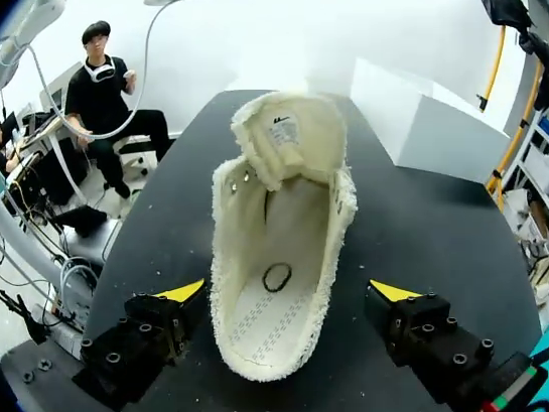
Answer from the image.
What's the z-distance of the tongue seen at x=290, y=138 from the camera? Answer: Looks like 0.181m.
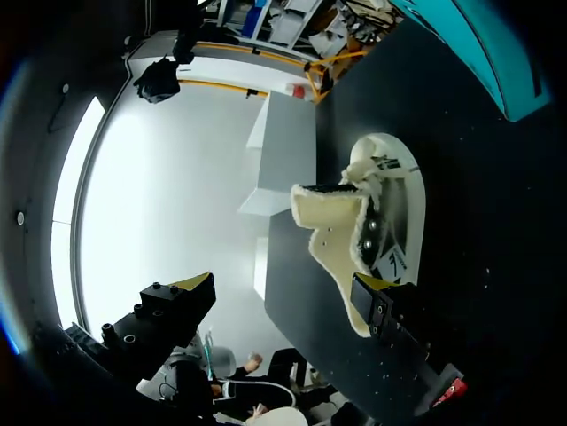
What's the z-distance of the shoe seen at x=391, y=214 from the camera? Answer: Looks like 0.166m.
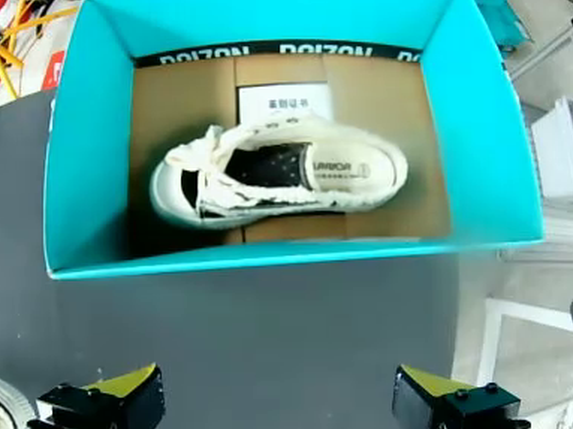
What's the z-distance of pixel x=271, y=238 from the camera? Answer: Looks like 0.347m.
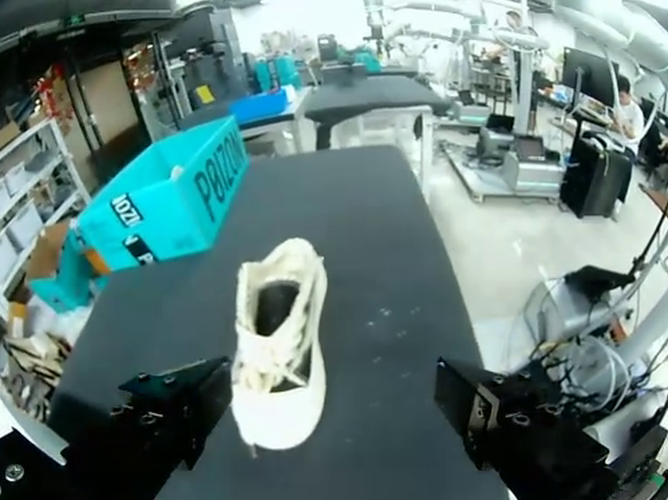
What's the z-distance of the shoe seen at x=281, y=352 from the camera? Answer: Looks like 0.238m.
